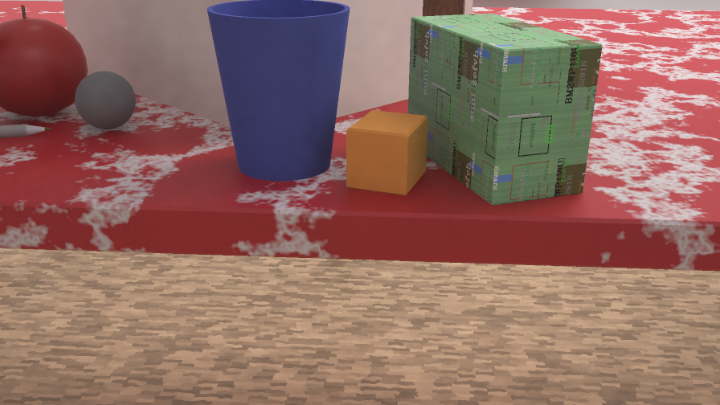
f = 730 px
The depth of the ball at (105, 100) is 21 inches.
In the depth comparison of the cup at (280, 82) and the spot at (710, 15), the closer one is the cup at (280, 82).
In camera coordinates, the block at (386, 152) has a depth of 17 inches.
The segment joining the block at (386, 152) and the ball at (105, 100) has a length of 9 inches.
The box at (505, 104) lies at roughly 15 inches from the camera.
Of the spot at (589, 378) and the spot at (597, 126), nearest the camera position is the spot at (597, 126).
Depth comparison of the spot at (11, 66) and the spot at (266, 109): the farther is the spot at (11, 66).
